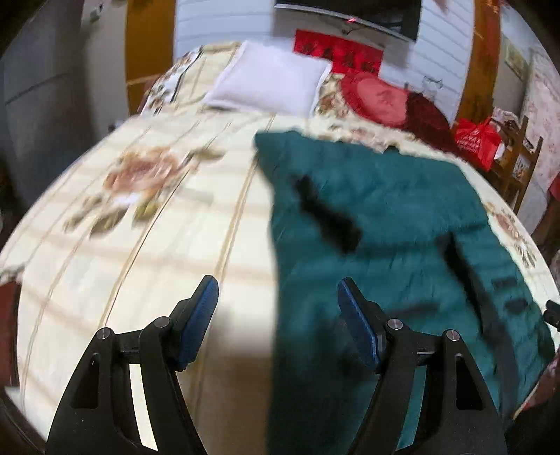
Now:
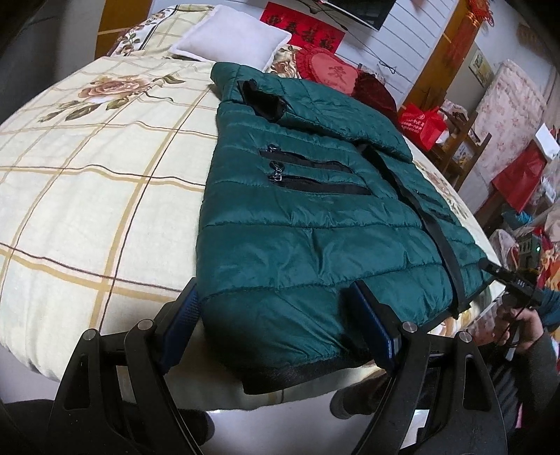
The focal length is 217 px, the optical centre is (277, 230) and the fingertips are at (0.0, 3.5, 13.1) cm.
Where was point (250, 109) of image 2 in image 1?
[314, 227]
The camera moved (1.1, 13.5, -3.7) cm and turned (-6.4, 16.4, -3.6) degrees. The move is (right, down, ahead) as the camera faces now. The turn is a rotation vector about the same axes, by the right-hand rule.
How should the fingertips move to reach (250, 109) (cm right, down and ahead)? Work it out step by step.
Same point in image 1: (314, 227)
Lens distortion: too large to triangulate
Estimated depth ~ 25.9 cm
Right of the camera ~ -3.7 cm
Down from the camera ~ -16.4 cm
Offset = (right, down, depth) - fingertips = (-3.7, -16.4, 25.9) - (0.0, 3.5, 13.1) = (-3.7, -19.9, 12.8) cm
Between the fingers? no
